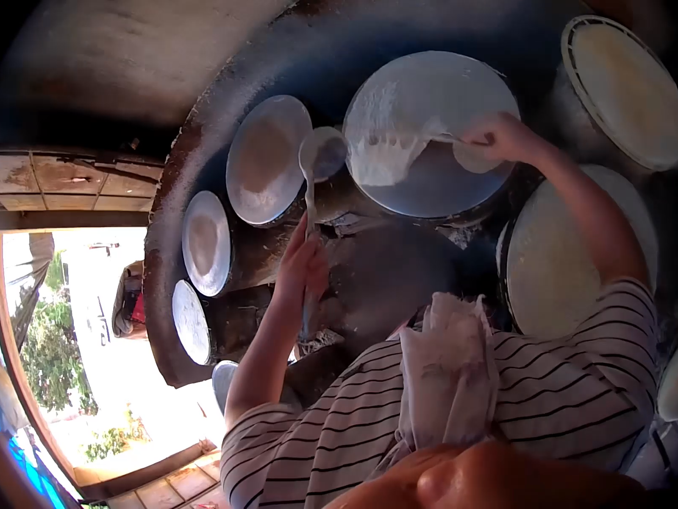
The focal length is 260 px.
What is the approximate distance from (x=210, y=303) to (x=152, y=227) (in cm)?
44.6

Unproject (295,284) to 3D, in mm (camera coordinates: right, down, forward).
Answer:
(-58, 41, 347)

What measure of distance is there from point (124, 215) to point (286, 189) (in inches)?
94.30

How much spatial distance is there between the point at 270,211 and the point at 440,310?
0.50 metres

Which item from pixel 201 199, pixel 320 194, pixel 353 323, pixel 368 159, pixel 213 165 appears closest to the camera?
pixel 368 159

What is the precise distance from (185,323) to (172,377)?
0.47 m

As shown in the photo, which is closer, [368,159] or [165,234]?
[368,159]

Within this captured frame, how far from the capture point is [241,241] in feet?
2.61

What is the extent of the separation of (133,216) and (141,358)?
1.42m

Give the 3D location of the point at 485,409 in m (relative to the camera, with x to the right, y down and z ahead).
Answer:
(0.106, 0.116, 0.145)

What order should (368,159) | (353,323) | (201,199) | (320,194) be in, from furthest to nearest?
(353,323) > (201,199) > (320,194) > (368,159)

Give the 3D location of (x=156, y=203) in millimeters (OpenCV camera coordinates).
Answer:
(-757, -202, 869)

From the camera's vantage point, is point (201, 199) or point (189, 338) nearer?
point (201, 199)

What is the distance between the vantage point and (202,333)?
90.0 cm

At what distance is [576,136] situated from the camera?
1.248ft

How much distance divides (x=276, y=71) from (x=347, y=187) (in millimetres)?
473

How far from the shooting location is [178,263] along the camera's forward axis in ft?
3.94

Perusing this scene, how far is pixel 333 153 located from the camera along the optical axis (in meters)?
0.44

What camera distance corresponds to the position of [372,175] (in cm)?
49.1

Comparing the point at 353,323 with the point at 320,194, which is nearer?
the point at 320,194

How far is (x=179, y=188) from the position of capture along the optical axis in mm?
925

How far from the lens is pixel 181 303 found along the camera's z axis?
3.281ft

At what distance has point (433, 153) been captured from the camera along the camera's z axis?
1.428 feet
